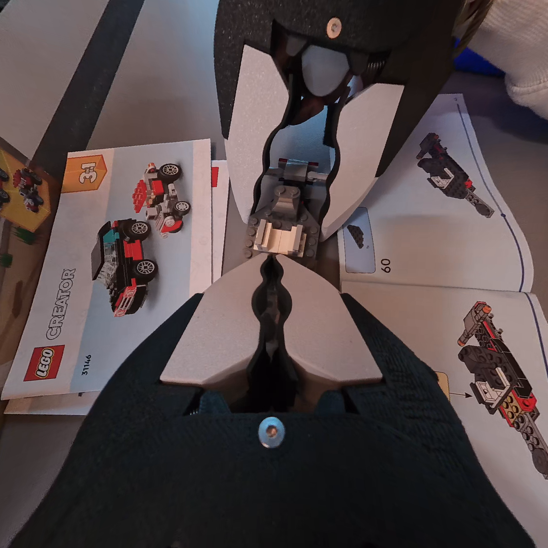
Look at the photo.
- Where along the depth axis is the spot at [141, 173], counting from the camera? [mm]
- 197 mm
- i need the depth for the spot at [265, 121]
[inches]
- 4.7 in
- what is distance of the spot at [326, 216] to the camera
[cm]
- 14.6 cm
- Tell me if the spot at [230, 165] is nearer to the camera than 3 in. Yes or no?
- no
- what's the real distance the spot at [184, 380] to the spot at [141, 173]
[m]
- 0.197 m
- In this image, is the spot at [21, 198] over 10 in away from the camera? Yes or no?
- no
